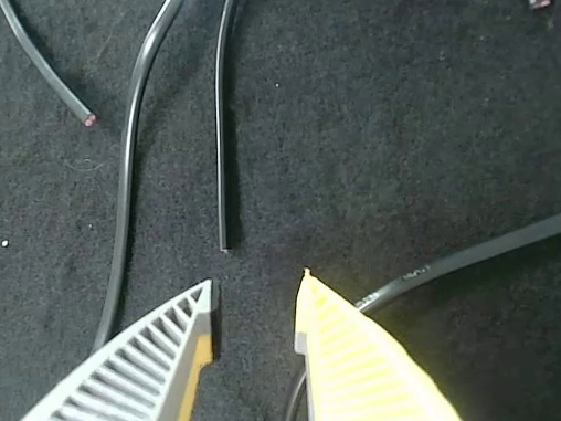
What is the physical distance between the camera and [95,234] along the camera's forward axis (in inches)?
6.44

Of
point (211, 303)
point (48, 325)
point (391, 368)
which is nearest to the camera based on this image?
point (391, 368)

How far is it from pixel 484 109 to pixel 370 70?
0.102 feet

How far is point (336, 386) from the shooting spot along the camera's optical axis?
0.092m

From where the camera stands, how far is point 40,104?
0.171 metres

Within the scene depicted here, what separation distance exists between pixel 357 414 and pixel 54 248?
0.125m

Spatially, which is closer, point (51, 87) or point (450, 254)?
point (450, 254)

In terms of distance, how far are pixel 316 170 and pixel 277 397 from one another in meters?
0.066

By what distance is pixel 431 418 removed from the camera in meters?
0.083

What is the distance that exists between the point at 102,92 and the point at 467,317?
0.130m

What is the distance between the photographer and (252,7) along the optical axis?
15.2cm

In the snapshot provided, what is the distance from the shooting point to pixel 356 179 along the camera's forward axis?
0.142 metres

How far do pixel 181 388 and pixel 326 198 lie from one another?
6.8 centimetres

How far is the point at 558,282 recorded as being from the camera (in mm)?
128

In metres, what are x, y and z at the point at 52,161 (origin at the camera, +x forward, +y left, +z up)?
(0.169, 0.079, 0.017)

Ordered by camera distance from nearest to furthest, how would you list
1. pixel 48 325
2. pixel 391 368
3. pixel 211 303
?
pixel 391 368
pixel 211 303
pixel 48 325

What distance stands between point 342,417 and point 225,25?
11.4 centimetres

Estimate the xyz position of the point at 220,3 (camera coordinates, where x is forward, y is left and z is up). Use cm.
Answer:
(15.4, 1.8, 6.3)

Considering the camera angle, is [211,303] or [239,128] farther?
[239,128]

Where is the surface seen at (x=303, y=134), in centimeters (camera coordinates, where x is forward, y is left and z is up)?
(14.7, -0.6, 2.2)

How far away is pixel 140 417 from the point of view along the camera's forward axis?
83 millimetres

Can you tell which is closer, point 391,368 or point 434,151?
point 391,368

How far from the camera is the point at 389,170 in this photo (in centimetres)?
14.0
